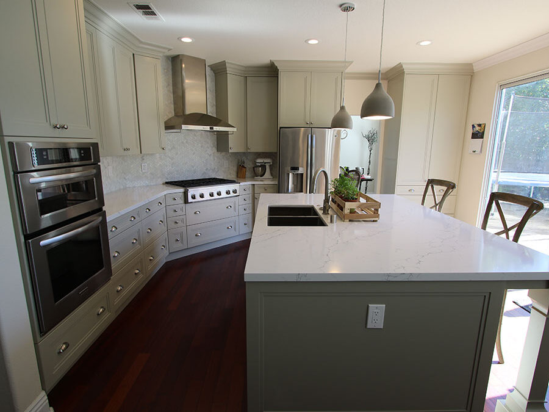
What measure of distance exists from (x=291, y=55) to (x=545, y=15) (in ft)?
8.22

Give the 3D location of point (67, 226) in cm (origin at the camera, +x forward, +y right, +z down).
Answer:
(166, -117, 12)

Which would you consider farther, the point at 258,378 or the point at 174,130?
the point at 174,130

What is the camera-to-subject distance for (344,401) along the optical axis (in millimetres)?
1381

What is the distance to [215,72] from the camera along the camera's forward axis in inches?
171

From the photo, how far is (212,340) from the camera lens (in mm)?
2129

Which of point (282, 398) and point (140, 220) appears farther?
point (140, 220)

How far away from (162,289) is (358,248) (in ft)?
7.10

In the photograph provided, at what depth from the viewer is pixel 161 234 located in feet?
10.9

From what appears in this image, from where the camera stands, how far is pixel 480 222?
4008mm

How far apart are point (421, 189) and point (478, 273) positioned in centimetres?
354

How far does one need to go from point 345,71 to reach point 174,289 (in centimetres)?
367

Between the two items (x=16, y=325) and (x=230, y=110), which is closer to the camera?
(x=16, y=325)

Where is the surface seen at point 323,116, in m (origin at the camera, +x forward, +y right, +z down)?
(4.34, 0.72, -1.31)

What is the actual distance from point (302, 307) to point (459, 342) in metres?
0.74

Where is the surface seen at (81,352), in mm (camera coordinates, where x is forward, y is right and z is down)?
(1878, -1232, 934)

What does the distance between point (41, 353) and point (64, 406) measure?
350 mm

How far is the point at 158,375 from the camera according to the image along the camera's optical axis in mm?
1812

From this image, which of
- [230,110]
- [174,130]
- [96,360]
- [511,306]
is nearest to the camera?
[96,360]

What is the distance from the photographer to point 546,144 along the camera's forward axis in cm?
320

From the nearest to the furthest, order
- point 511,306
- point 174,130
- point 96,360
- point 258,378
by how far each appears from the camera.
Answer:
1. point 258,378
2. point 96,360
3. point 511,306
4. point 174,130

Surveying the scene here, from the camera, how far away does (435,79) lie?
4.19 metres

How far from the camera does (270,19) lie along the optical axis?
9.03 ft
